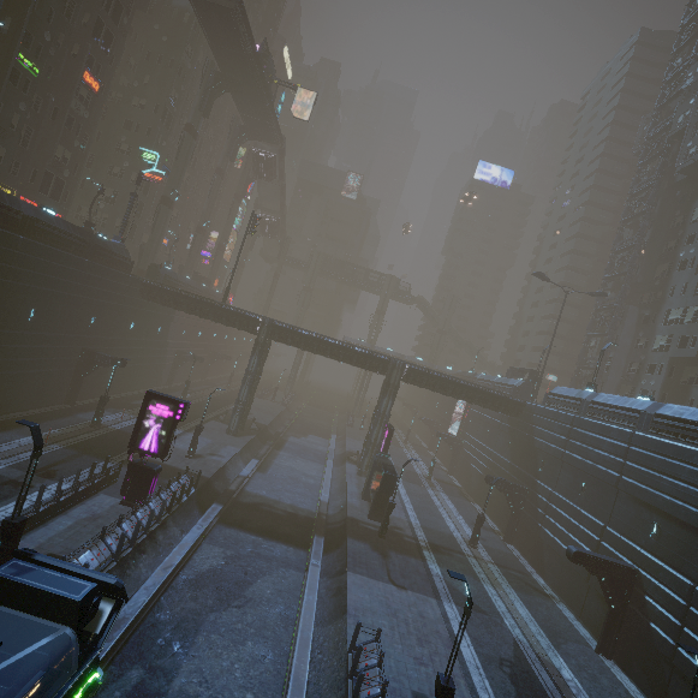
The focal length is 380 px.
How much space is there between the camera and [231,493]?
26362mm

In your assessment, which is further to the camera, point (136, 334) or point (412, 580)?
point (136, 334)

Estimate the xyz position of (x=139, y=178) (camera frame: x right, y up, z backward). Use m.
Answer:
(-18.85, 15.35, -34.57)

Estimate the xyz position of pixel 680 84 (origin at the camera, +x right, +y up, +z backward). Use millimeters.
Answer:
(41924, 33395, -48336)

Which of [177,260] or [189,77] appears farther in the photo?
[177,260]

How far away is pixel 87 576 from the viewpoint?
28.8 feet

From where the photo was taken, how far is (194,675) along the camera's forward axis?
13416mm

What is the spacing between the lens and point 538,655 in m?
18.8

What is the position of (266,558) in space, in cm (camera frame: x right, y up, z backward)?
(-463, -1167, -2153)

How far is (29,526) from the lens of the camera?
16164 mm

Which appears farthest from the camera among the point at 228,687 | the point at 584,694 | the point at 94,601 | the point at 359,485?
the point at 359,485

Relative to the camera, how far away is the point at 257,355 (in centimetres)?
3774

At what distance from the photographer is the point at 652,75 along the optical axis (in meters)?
67.7

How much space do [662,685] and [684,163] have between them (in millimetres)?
49392

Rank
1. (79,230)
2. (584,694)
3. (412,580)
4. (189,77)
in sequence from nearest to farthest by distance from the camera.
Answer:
1. (584,694)
2. (412,580)
3. (79,230)
4. (189,77)

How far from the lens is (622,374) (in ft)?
151

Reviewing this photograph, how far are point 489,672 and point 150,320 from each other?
4089 centimetres

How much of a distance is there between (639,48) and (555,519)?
84.9m

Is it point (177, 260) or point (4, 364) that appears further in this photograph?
point (177, 260)

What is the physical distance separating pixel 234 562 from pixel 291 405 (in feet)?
152

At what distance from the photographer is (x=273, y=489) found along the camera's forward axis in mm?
31011

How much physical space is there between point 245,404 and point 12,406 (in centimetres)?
1725

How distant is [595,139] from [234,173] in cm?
6961
